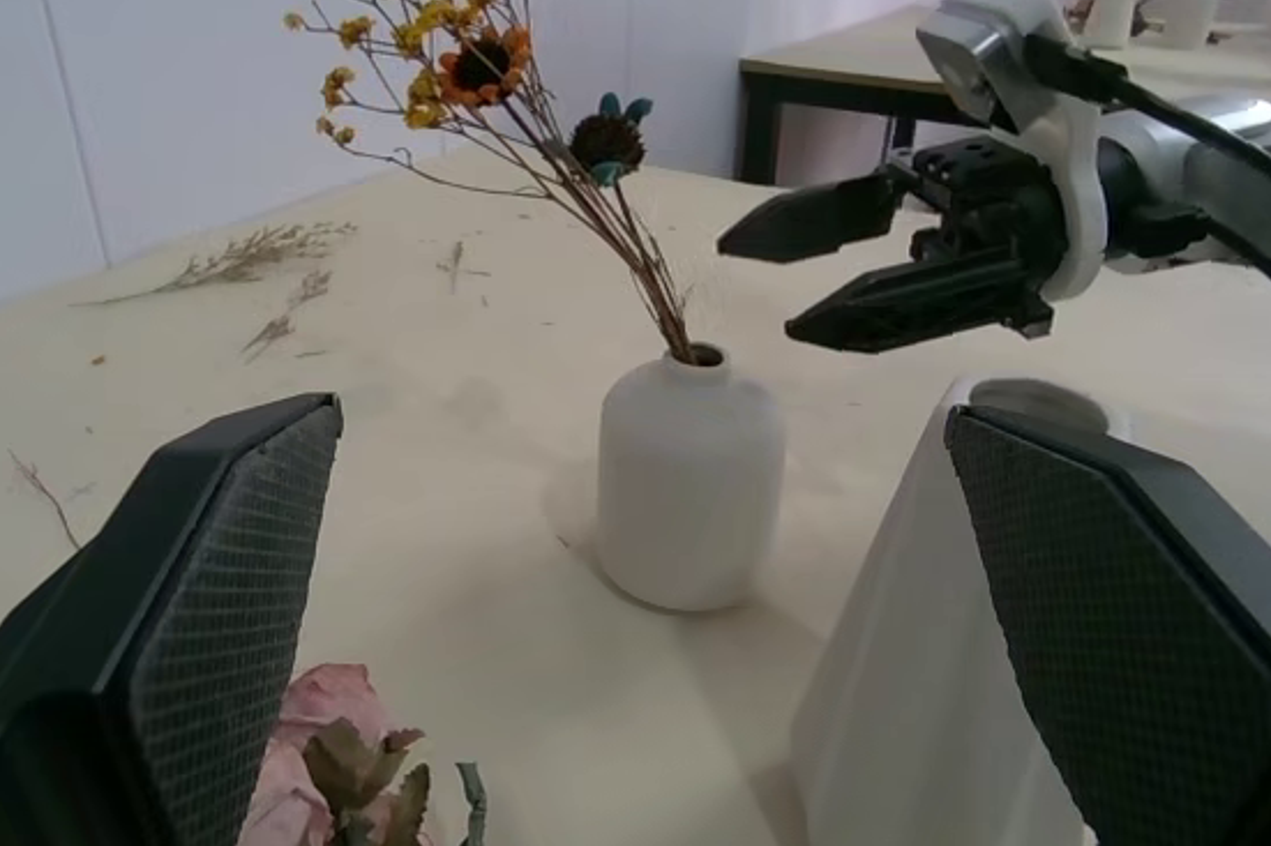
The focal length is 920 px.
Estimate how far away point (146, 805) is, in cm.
6.2
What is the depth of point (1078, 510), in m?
0.078
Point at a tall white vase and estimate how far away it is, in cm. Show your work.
Position in the image: (688, 432)
Opposite edges: (687, 610), (695, 368)
Apparent size = sqrt((695 - 687)^2 + (610 - 368)^2) = 242 px
Actual size: about 9.3 cm
Distance from the camera = focal length * actual size / apparent size = 920 * 9.3 / 242 = 35.4 cm
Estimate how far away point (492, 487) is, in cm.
42.5
